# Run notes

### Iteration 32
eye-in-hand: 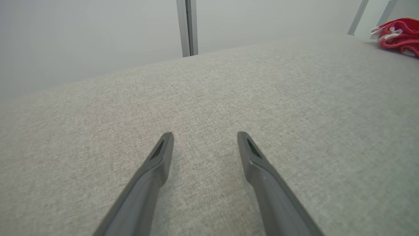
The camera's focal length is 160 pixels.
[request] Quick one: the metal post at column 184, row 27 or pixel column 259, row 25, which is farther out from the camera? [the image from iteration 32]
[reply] The more distant is pixel column 259, row 25.
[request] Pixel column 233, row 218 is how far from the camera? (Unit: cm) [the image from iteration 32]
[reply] It's about 8.4 centimeters away.

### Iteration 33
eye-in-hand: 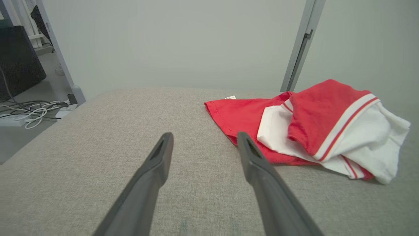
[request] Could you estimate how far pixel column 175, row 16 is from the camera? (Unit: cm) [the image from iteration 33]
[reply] I'd say 57.9 centimeters.

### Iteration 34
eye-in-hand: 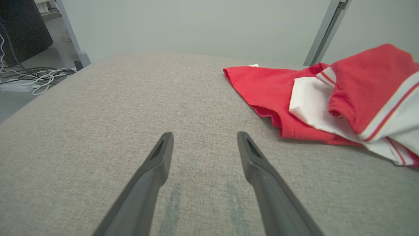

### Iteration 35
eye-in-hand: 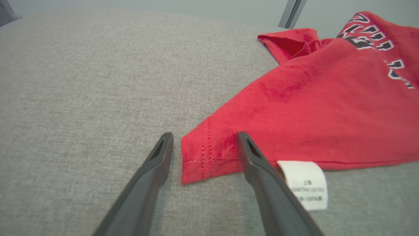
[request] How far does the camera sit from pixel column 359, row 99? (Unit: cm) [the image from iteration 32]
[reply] Somewhere near 16.3 centimeters.
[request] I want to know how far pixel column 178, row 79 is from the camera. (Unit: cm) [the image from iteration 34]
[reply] Approximately 27.1 centimeters.
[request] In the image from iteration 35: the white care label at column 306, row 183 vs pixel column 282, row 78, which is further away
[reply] Pixel column 282, row 78 is deeper.
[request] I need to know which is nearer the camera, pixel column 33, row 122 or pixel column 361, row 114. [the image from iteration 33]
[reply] Looks like pixel column 361, row 114.
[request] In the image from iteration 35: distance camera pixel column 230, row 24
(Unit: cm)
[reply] About 28.6 centimeters from the camera.
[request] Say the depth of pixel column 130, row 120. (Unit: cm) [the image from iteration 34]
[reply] I'd estimate 19.4 centimeters.
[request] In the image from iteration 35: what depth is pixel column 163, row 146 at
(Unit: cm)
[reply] The camera is 8.8 centimeters from pixel column 163, row 146.
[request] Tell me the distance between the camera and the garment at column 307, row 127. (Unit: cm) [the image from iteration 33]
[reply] The camera is 20.2 centimeters from the garment at column 307, row 127.
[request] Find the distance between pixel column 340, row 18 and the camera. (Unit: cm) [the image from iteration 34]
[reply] It's 53.2 centimeters away.
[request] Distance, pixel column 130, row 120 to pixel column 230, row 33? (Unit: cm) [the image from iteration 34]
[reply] ~56.0 centimeters
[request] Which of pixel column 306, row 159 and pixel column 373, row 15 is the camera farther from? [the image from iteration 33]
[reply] Pixel column 373, row 15.
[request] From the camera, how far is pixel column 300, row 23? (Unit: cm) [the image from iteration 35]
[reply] Approximately 59.0 centimeters.
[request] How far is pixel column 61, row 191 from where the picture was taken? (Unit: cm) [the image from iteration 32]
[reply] Depth: 9.5 centimeters.
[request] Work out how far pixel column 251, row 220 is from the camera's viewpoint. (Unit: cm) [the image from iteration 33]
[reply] Maybe 16.1 centimeters.
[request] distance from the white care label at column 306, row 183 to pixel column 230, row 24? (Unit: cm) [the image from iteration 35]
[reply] That's roughly 29.1 centimeters.
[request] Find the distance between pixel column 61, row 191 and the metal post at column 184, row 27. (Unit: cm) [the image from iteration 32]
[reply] Somewhere around 56.9 centimeters.
